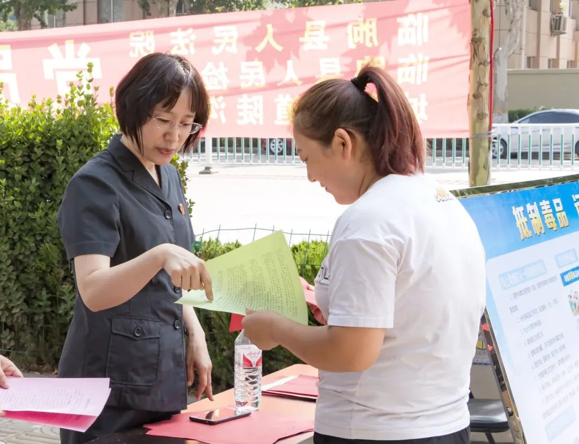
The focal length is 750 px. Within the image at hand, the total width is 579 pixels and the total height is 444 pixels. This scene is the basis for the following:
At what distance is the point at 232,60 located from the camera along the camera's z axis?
14.8 feet

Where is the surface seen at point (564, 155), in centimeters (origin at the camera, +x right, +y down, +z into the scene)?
(602, -147, 1648)

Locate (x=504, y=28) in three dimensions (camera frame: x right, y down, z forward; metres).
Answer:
(7.89, -7.11, 27.67)

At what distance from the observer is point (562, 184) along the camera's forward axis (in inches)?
84.8

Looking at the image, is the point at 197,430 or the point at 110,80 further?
the point at 110,80

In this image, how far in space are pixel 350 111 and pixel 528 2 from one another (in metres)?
31.2

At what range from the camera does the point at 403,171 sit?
1.40 m

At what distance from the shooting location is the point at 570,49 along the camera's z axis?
34.8 metres

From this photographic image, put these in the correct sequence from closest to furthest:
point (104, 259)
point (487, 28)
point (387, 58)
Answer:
point (104, 259), point (487, 28), point (387, 58)

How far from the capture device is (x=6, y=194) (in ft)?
14.8

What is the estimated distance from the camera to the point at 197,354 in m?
2.08

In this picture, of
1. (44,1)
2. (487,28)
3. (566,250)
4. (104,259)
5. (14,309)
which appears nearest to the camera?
(104,259)

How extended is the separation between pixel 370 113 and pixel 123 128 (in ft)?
2.53

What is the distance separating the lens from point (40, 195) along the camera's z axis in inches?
179

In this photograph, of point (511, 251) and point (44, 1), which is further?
point (44, 1)

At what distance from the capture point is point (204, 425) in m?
1.89

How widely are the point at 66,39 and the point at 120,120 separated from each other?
11.6ft

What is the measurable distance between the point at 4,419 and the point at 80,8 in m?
28.4

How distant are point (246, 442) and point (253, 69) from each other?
307 centimetres

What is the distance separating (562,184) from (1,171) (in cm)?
344

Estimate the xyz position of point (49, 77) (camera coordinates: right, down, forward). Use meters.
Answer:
(-1.65, -0.99, 5.17)

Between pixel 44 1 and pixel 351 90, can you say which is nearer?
pixel 351 90

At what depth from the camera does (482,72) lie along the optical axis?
10.0 feet
